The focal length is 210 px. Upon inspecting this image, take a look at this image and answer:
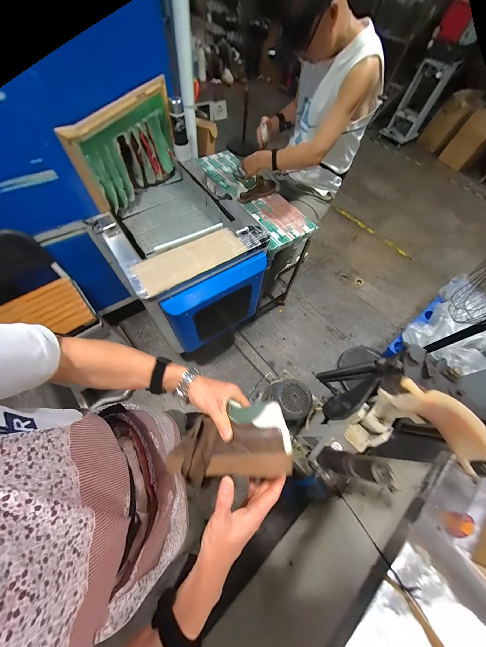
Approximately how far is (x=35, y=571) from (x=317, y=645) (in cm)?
72.9

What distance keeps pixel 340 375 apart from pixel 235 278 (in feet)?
1.767

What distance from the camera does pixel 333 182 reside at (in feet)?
3.604

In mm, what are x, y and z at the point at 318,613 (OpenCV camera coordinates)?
(204, 780, 572)

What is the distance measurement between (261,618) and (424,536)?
2.159 feet

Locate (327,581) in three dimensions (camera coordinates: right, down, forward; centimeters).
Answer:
(25.6, 78.2, 64.6)

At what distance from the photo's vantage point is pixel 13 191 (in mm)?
701

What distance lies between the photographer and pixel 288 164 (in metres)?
0.942

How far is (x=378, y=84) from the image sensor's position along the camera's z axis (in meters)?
0.838

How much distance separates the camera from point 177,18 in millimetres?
848

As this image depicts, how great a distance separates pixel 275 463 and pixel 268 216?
109.5 centimetres

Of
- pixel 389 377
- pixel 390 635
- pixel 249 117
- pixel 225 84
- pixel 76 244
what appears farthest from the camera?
pixel 249 117

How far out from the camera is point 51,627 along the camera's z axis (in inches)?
6.86

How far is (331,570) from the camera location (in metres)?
0.667

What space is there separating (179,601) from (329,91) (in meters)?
1.479

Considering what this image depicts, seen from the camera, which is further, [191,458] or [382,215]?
[382,215]

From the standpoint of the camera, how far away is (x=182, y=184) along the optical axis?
3.368 feet

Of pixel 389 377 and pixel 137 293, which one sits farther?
pixel 137 293

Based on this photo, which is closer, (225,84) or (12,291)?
(12,291)

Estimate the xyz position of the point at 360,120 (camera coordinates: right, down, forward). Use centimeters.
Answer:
(50.4, -87.5, 91.5)

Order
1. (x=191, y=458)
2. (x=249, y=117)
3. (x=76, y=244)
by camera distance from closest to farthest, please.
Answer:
(x=191, y=458), (x=76, y=244), (x=249, y=117)

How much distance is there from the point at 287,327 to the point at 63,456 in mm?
1409

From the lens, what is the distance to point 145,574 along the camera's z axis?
42.3 centimetres
